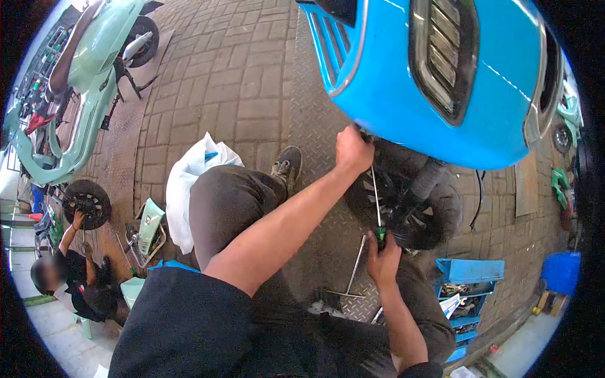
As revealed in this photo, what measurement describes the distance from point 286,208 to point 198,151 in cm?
63.6

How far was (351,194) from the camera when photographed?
74.9 centimetres

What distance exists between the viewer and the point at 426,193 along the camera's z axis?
335 millimetres

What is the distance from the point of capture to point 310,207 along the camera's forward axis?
0.28m

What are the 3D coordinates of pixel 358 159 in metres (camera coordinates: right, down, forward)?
(0.117, -0.045, 0.341)

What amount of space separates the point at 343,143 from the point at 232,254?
283mm

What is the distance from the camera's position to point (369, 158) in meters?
0.36

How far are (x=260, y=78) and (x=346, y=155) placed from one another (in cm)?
73.1

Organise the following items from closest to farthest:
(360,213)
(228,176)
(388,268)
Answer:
(228,176) < (388,268) < (360,213)

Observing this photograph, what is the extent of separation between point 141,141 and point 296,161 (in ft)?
3.09

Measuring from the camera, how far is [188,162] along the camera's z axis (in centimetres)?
68.0

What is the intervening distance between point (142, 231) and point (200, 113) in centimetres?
70.3

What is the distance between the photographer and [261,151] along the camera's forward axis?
2.743ft

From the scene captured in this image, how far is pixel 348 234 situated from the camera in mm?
756

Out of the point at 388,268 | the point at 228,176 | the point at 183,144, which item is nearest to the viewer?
the point at 228,176

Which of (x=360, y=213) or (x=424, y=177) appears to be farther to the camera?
(x=360, y=213)

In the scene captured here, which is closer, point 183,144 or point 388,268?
point 388,268

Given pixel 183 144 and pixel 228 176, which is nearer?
pixel 228 176

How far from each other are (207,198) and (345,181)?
0.746 ft

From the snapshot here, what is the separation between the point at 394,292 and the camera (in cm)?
34.2

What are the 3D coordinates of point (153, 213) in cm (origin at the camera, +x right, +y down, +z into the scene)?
(-69.8, 14.3, 75.9)

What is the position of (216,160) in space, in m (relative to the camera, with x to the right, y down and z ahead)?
(-0.347, -0.102, 0.806)

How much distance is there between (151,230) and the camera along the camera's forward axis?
76.1 cm
